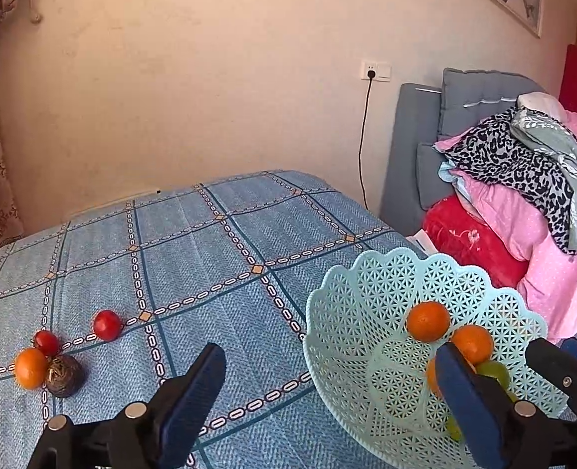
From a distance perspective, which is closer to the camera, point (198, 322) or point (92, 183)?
point (198, 322)

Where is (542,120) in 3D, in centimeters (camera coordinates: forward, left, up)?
(99.7, -115.0, 58.4)

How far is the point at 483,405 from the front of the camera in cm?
6.2

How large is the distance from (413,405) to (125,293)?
295mm

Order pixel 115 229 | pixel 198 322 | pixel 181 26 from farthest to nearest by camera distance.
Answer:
1. pixel 181 26
2. pixel 115 229
3. pixel 198 322

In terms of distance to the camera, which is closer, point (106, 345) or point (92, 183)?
point (106, 345)

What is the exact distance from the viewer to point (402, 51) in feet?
4.030

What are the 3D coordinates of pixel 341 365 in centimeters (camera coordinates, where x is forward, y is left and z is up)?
(20.5, -3.7, -9.5)

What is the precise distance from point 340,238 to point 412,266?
11.7 centimetres

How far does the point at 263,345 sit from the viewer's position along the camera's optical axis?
9.74 inches

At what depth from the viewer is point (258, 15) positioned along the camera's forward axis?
3.026 ft

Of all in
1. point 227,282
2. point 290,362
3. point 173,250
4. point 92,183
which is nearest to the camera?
point 290,362

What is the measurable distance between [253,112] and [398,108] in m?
0.744

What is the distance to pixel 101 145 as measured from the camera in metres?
0.915

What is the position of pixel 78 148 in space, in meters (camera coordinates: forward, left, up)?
(0.872, 0.750, 0.318)

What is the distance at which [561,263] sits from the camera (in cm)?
76.4

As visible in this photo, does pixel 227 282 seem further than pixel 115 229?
No

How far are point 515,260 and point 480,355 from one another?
3.538 ft

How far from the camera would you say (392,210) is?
1.603 m

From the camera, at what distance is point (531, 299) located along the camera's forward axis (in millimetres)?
868

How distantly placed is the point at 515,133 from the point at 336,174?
0.899 m

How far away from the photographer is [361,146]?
1.425m

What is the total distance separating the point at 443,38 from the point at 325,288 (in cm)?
171.4
